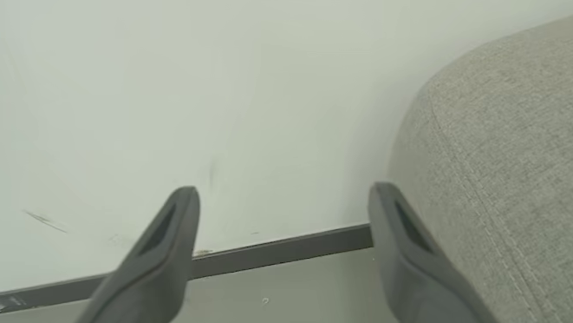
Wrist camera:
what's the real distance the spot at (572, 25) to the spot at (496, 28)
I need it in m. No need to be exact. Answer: 0.14 m
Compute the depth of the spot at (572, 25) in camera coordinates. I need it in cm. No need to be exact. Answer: 28 cm
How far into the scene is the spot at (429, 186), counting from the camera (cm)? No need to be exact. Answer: 26 cm
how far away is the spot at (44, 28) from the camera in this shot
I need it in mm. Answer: 408 mm
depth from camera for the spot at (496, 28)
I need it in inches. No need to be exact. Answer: 16 in
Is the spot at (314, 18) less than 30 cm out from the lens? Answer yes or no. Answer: no
